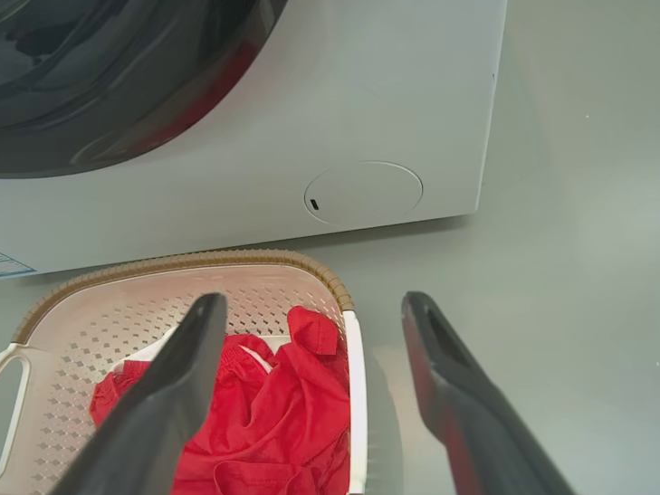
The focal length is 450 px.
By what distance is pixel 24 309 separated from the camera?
1.959 feet

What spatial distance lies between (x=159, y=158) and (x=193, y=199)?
0.191 feet

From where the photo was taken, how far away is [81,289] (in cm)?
37.7

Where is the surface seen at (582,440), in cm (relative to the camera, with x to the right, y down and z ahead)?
(20.9, 15.9, 35.1)

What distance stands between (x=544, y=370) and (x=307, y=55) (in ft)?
1.069

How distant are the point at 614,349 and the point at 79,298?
0.472 meters

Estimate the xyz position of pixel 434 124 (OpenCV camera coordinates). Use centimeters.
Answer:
(8.3, -9.7, 36.7)

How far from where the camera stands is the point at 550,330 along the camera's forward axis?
41.0 centimetres

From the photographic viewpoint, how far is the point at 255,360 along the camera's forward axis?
382 mm

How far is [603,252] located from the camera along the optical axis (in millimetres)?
441

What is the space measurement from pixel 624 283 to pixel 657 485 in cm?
18.0

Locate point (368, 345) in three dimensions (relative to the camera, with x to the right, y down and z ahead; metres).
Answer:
(0.039, 0.097, 0.440)

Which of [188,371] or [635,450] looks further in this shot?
[635,450]

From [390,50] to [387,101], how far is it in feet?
0.137

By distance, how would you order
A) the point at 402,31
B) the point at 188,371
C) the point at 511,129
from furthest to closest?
the point at 511,129
the point at 402,31
the point at 188,371

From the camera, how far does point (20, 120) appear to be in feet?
1.021

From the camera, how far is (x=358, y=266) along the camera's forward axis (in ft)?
1.620

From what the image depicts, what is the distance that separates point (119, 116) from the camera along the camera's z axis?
30.8 cm

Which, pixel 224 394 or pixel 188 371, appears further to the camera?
pixel 224 394

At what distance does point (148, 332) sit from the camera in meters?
0.431

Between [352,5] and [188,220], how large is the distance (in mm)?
269

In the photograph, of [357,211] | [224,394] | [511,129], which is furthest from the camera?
[511,129]
